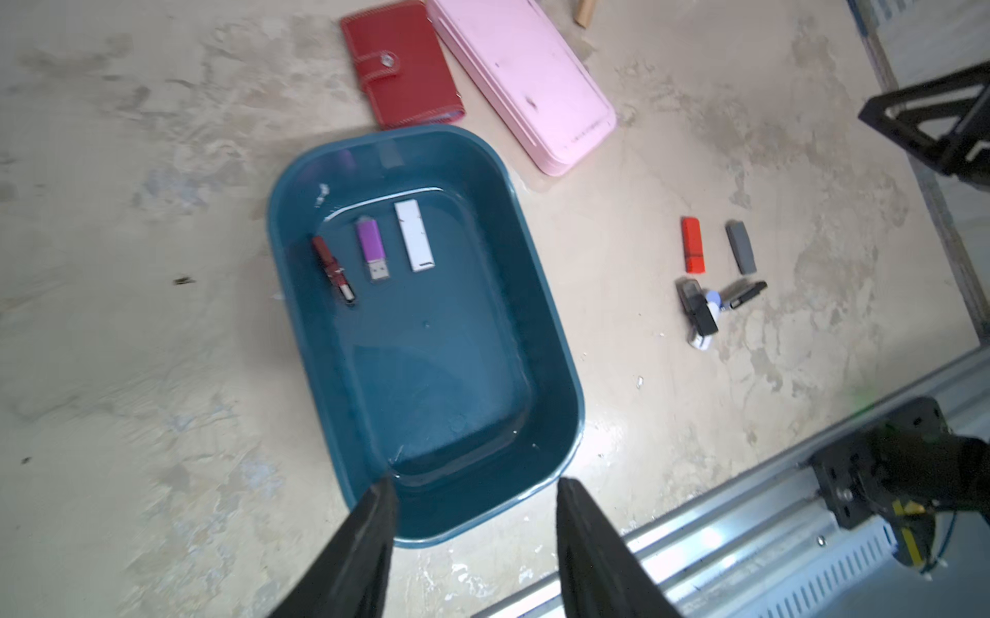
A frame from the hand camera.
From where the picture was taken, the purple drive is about 10.9 inches away.
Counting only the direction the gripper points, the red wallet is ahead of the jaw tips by 11.2 inches.
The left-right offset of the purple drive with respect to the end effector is 3.6 inches to the left.
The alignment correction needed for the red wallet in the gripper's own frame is 2.7 inches to the left and 4.6 inches up.
